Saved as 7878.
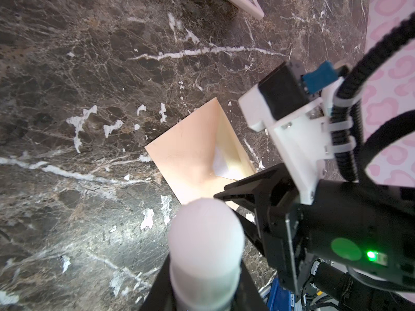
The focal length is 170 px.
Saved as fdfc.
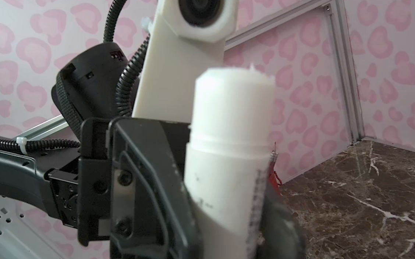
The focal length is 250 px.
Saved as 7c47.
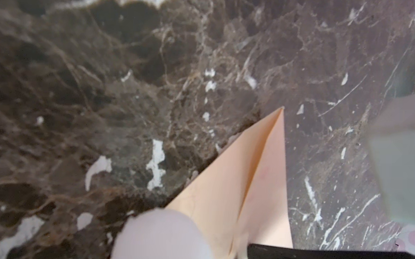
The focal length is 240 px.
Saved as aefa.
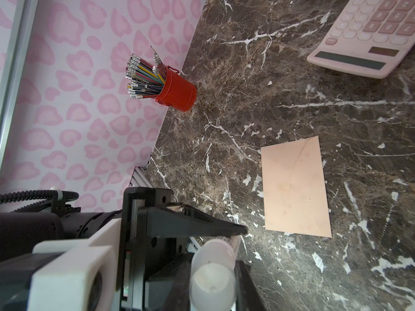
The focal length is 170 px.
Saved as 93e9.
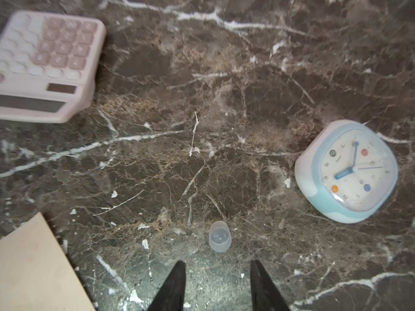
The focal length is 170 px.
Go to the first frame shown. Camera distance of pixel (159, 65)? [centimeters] ~19.3 cm
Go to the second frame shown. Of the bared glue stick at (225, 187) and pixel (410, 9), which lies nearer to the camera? the bared glue stick at (225, 187)
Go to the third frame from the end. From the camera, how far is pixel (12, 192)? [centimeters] ~5.8 cm
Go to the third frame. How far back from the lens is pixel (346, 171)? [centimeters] ~25.0 cm
